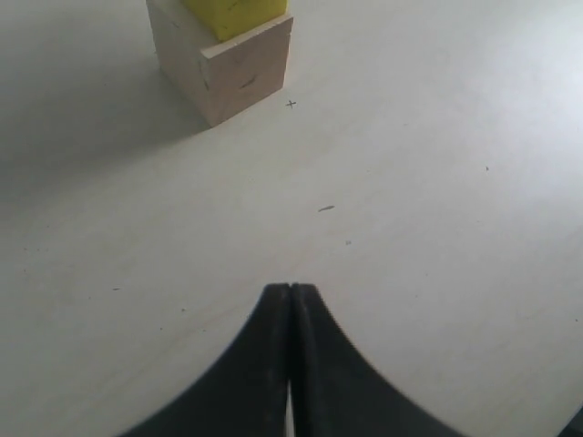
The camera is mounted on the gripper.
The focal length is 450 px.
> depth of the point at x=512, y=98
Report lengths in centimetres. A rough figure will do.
43 cm
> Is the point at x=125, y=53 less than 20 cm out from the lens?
No
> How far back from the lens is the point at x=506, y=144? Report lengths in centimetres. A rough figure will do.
40 cm
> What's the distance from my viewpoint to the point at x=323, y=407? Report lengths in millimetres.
65 mm
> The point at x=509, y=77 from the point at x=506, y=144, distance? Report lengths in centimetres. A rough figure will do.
8 cm
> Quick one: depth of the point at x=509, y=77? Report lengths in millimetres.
440 mm
